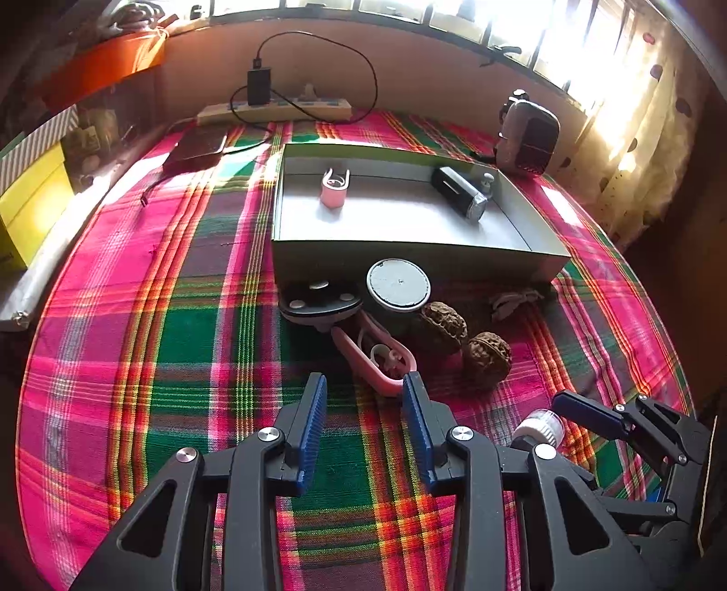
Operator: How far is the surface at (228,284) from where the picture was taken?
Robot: 164 millimetres.
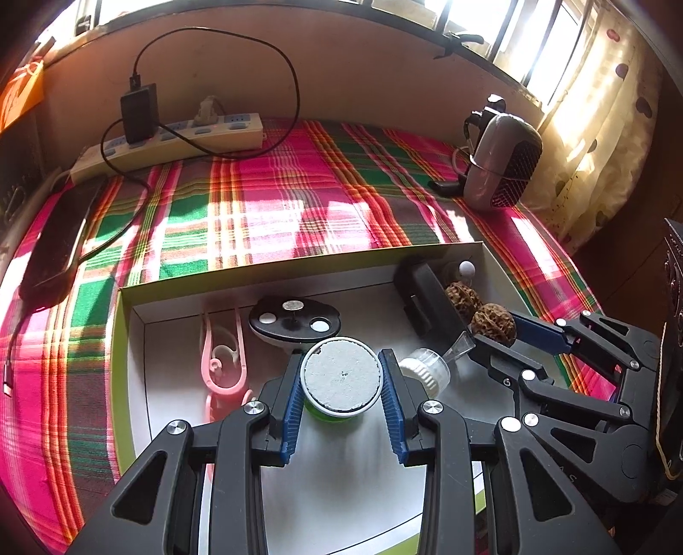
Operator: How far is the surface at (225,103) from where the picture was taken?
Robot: 289 millimetres.
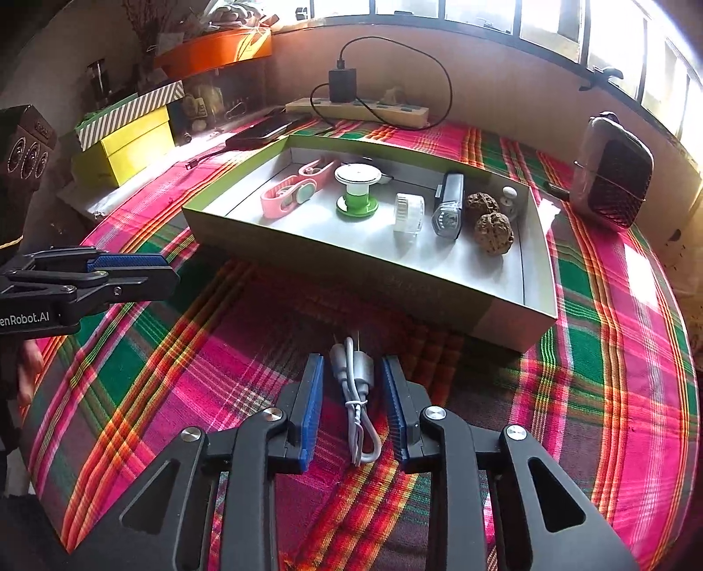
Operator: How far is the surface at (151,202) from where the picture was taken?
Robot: 246 millimetres.
